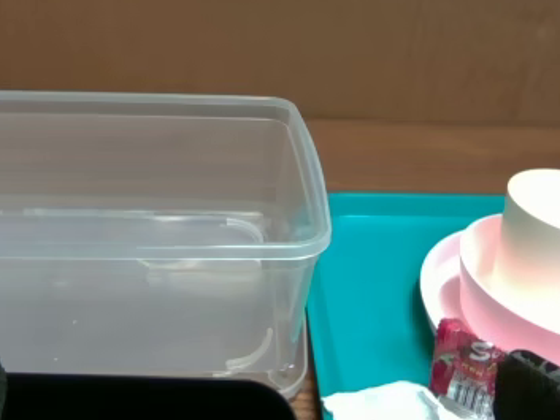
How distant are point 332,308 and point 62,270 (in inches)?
7.01

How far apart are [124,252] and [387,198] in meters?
0.271

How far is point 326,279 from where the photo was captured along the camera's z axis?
371 mm

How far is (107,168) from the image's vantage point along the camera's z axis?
38.9cm

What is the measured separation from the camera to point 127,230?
39.8 centimetres

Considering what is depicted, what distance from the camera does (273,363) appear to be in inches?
11.82

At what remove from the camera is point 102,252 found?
22.7 centimetres

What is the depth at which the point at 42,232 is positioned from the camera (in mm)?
391

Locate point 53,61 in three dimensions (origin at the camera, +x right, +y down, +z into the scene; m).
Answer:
(-0.267, -0.175, 0.583)

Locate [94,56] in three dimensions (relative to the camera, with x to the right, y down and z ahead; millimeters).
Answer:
(-216, -179, 579)

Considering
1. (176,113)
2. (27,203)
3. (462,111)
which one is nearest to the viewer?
(176,113)

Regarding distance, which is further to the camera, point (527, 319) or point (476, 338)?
point (527, 319)

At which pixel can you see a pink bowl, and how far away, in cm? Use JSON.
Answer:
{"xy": [536, 300], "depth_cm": 30.1}

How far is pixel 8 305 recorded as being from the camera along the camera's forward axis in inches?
11.47

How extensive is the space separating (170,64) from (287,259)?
42.2 cm

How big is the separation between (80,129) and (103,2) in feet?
0.820

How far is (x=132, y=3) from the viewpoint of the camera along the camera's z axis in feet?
1.799

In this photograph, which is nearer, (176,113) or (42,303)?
(42,303)
